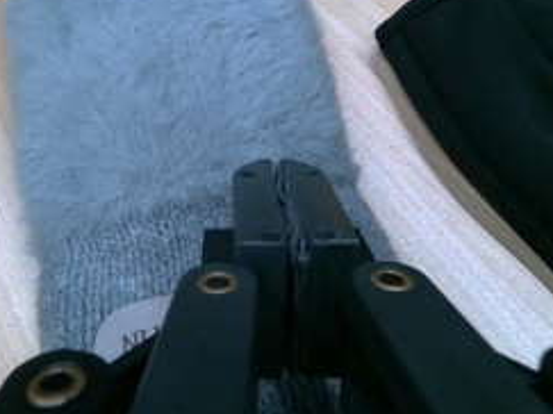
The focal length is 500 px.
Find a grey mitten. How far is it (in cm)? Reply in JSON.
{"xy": [171, 78], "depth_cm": 14.0}
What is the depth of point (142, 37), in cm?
15.2
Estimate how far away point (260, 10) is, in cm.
15.2
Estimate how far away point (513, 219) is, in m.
0.13
